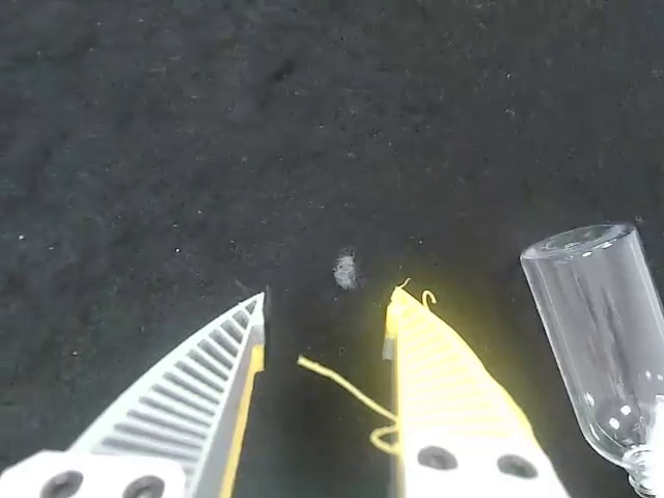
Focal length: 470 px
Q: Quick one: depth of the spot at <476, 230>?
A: 19.4 cm
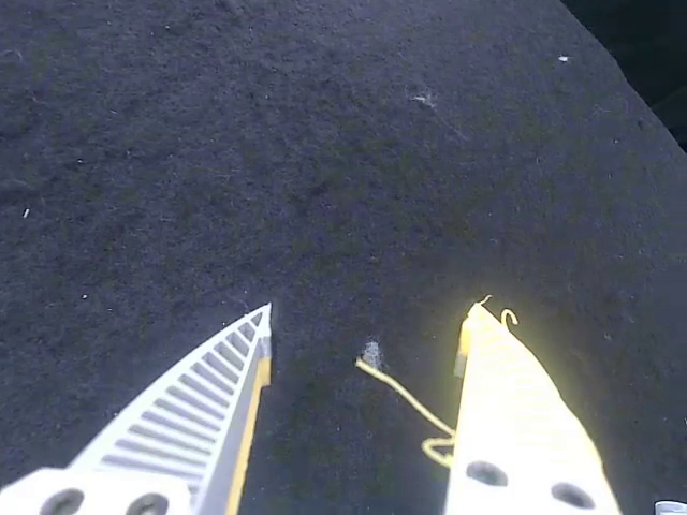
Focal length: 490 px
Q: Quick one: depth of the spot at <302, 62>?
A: 24.7 cm
